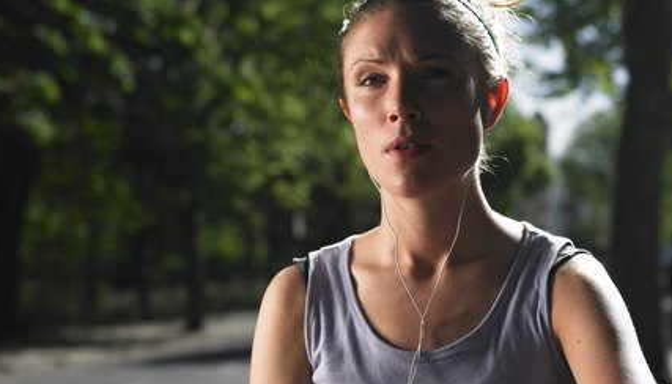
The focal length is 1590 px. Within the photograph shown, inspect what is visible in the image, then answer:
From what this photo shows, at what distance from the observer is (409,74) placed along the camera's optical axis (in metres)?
1.89

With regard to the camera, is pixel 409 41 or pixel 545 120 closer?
pixel 409 41

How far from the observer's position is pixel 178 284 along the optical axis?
52003 mm

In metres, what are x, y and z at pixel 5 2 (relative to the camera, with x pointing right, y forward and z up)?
(-4.94, 24.04, 2.83)

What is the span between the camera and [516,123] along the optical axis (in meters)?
44.7

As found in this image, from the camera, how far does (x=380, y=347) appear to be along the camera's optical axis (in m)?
1.92

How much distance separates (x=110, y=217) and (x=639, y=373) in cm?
4092

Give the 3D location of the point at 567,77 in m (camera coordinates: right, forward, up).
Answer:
(3.18, 21.86, 1.57)

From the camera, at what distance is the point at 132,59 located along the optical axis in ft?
92.7

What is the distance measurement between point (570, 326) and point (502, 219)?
0.23 metres

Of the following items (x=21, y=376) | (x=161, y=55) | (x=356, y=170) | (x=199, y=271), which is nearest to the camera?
(x=21, y=376)

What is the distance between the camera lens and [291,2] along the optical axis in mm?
33687

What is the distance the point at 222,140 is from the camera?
32959 mm

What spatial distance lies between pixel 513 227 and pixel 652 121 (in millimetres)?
16943

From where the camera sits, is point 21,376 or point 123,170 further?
point 123,170

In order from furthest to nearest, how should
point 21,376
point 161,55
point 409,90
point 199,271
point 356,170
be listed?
point 356,170, point 199,271, point 161,55, point 21,376, point 409,90

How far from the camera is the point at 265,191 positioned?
146 ft

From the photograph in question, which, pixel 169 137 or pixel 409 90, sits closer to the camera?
pixel 409 90

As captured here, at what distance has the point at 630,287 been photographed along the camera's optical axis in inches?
740

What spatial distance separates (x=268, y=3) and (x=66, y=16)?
877 centimetres

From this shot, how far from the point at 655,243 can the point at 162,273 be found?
3475cm

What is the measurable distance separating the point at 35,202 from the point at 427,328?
130 feet

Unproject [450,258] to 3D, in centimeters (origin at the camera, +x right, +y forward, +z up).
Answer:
(14, 198, -8)
